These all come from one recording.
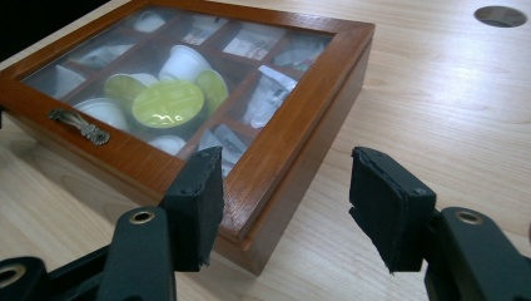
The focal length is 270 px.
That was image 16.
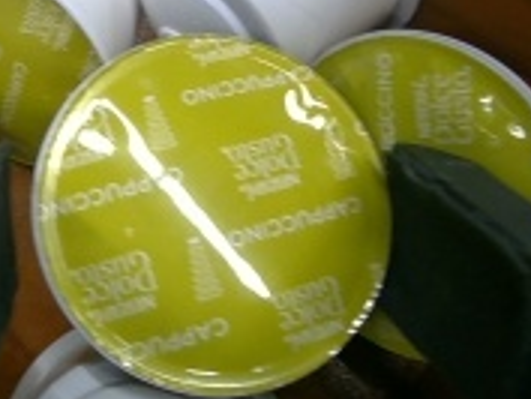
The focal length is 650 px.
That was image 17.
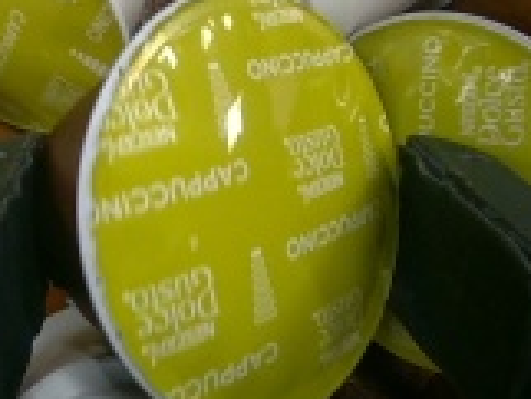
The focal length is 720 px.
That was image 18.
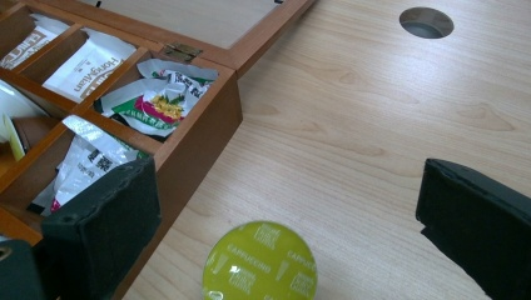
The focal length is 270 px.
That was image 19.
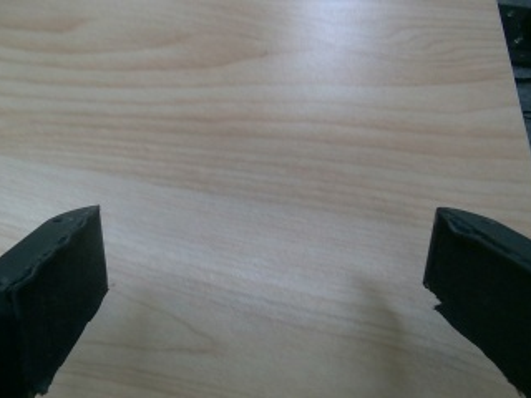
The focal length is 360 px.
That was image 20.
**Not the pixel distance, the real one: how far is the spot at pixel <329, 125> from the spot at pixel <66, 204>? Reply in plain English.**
distance from the spot at pixel <329, 125> to the spot at pixel <66, 204> is roughly 105 mm

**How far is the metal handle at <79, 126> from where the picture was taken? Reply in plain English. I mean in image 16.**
The camera sees the metal handle at <79, 126> at a depth of 183 mm.

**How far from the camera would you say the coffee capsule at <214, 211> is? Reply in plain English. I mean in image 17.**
The coffee capsule at <214, 211> sits 88 mm from the camera.

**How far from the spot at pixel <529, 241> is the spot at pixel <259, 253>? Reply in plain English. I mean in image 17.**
distance from the spot at pixel <259, 253> to the spot at pixel <529, 241> is roughly 34 mm

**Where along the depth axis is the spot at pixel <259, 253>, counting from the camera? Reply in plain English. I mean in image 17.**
Seen from the camera, the spot at pixel <259, 253> lies at a depth of 89 mm.

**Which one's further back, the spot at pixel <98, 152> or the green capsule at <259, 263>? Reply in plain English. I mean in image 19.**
Between the spot at pixel <98, 152> and the green capsule at <259, 263>, the greater distance from the camera belongs to the spot at pixel <98, 152>.

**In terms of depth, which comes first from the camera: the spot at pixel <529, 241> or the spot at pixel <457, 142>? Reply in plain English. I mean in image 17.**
In the comparison between the spot at pixel <529, 241> and the spot at pixel <457, 142>, the closer to the camera is the spot at pixel <529, 241>.

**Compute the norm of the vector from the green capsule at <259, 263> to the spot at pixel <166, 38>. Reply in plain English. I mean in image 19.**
Measured point to point, the green capsule at <259, 263> and the spot at pixel <166, 38> are 161 mm apart.

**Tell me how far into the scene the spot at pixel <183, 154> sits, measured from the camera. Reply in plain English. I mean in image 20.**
The spot at pixel <183, 154> lies at roughly 137 mm from the camera.

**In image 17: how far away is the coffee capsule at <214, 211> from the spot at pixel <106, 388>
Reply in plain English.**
The distance of the spot at pixel <106, 388> from the coffee capsule at <214, 211> is about 31 mm.

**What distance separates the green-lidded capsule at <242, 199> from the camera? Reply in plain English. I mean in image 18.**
The camera's distance to the green-lidded capsule at <242, 199> comes out to 77 mm.

